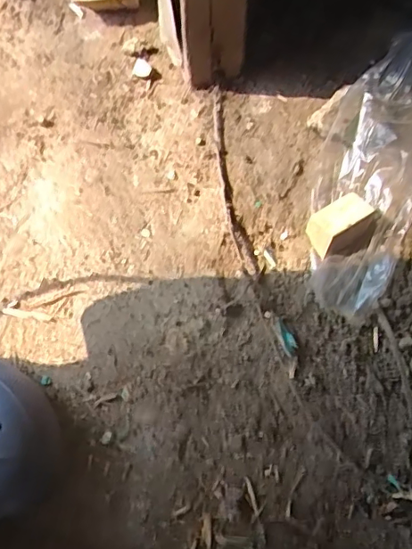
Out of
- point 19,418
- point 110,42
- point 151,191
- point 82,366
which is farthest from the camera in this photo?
point 110,42

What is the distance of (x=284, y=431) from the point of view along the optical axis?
0.38 m

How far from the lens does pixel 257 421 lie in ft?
1.24

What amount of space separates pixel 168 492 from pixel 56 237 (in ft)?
0.69

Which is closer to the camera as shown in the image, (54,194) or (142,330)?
(142,330)

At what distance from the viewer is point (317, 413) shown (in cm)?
37.4

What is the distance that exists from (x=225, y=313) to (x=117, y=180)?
0.14 meters

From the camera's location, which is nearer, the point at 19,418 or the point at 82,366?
the point at 19,418

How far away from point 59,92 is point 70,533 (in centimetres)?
35.5

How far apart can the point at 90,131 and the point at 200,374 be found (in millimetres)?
226

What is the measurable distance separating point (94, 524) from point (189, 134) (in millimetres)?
303

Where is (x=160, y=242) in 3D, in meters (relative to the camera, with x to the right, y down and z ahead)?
(-0.035, -0.024, 0.428)

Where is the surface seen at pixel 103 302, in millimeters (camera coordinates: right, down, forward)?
(-75, 21, 416)

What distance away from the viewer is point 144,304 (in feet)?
1.35

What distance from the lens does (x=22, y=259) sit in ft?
1.44

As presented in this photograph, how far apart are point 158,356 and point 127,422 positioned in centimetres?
5.1

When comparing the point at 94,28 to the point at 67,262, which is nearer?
the point at 67,262

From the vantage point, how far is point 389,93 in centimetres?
43.7

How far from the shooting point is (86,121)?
481 mm

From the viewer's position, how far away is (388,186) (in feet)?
1.40

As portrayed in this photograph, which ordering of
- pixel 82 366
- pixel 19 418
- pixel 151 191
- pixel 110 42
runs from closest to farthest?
1. pixel 19 418
2. pixel 82 366
3. pixel 151 191
4. pixel 110 42

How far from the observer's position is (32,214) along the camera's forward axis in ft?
1.48

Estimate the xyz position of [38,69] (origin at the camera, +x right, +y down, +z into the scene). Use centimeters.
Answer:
(-14.5, -17.8, 50.7)
